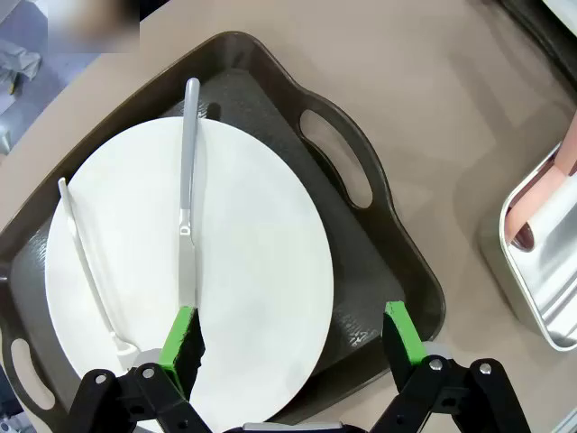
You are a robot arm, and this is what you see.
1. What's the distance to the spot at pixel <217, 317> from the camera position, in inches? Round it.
In this image, the depth of the spot at pixel <217, 317> is roughly 9 inches.
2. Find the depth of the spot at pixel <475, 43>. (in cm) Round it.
From the viewpoint of this photo, the spot at pixel <475, 43> is 24 centimeters away.
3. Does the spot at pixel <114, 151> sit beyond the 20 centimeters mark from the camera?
Yep
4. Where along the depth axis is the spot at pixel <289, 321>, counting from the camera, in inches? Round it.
The spot at pixel <289, 321> sits 9 inches from the camera.
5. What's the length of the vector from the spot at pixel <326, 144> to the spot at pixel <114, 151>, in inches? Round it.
A straight line from the spot at pixel <326, 144> to the spot at pixel <114, 151> would be 7 inches long.
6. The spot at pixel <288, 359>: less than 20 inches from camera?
Yep
